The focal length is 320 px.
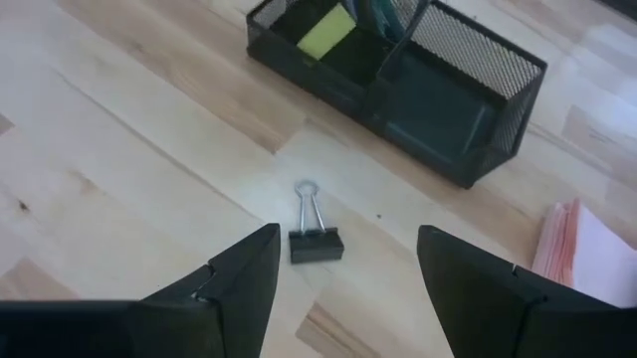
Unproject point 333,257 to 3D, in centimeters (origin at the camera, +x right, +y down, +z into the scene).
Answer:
(0.9, 4.9, 20.8)

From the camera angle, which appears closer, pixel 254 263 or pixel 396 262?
pixel 254 263

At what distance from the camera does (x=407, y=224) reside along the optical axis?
0.760 ft

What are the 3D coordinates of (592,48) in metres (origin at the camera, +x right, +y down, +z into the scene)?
(0.295, -0.143, 0.346)

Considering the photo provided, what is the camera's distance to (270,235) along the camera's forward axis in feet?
0.307

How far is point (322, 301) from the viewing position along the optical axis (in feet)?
0.663

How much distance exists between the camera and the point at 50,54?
0.773ft

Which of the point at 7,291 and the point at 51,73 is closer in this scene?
the point at 7,291

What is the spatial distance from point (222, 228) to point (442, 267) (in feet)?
0.507

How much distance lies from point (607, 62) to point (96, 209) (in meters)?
0.490

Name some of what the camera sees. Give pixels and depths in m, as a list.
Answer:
- black binder clip (317,240): 0.209 m

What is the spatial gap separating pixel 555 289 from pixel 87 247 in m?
0.227

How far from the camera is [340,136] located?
9.85 inches

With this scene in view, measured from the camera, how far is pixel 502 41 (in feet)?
0.817

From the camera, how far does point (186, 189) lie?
21.5 centimetres

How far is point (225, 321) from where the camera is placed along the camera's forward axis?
6.1 centimetres

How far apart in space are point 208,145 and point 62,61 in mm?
128

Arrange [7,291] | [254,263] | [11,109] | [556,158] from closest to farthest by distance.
[254,263]
[7,291]
[11,109]
[556,158]
